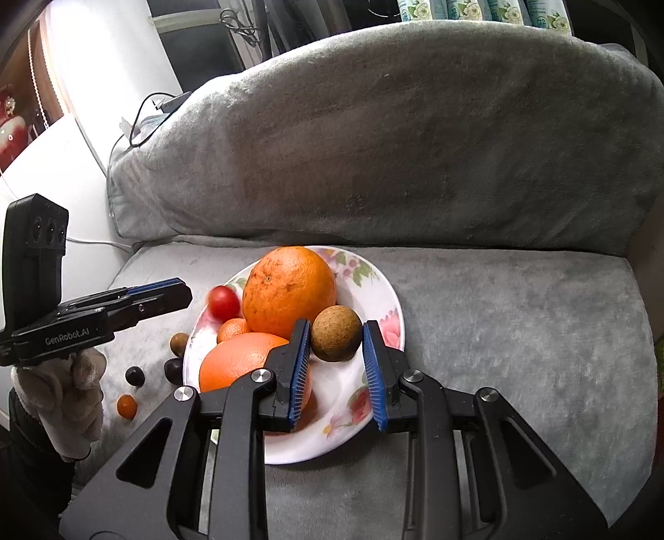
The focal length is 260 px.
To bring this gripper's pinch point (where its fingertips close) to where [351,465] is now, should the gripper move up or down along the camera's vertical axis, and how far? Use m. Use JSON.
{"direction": "down", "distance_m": 0.088}

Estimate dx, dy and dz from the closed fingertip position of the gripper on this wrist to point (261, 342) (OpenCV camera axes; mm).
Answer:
(-42, 10, 8)

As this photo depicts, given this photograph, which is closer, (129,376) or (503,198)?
(503,198)

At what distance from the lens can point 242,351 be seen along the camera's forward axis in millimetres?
131

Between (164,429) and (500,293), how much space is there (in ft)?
0.715

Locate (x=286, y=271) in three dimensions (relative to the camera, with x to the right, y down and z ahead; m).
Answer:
(-0.031, 0.006, 0.168)

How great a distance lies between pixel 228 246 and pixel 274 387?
30.7cm

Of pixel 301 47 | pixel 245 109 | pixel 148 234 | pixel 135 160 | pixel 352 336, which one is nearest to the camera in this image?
pixel 352 336

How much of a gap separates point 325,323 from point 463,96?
16.8cm

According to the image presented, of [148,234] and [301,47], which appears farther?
[148,234]

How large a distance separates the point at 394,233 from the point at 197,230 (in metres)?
0.308

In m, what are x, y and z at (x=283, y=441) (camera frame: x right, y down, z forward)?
(-0.030, 0.109, 0.125)

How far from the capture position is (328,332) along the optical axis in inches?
4.35

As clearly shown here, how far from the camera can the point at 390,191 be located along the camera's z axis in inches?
8.22

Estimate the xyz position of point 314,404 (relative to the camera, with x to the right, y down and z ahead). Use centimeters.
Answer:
(-1.3, 9.5, 15.1)

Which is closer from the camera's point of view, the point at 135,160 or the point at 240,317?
the point at 240,317

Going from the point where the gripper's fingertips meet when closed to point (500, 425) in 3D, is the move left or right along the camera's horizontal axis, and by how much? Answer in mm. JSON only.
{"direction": "right", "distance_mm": 47}

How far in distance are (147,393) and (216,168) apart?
259 mm

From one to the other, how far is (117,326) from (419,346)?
196mm

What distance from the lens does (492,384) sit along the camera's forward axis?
0.128m

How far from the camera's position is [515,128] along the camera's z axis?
128 millimetres

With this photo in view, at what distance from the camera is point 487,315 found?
0.162m

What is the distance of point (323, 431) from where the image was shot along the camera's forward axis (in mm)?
124

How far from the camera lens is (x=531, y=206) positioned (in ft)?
0.530

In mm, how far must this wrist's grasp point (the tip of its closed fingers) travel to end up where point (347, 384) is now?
49

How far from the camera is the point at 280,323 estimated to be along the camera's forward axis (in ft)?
0.531

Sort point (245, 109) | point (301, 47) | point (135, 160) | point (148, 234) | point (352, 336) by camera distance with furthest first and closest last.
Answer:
point (148, 234)
point (135, 160)
point (245, 109)
point (301, 47)
point (352, 336)
